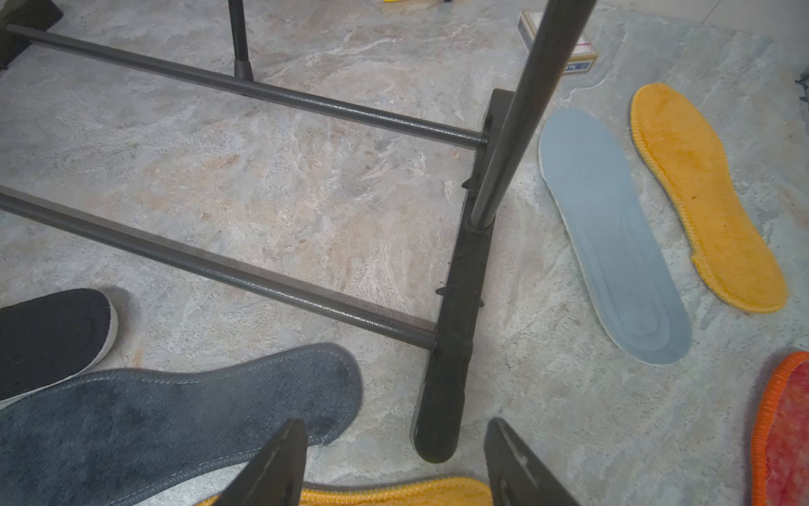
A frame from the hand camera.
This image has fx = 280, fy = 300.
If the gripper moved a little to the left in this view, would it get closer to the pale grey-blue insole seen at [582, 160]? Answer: no
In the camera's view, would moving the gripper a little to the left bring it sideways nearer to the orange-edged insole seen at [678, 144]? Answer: no
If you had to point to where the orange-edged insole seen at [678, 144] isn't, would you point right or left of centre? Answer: left
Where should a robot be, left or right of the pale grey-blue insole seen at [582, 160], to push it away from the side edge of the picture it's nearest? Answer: right
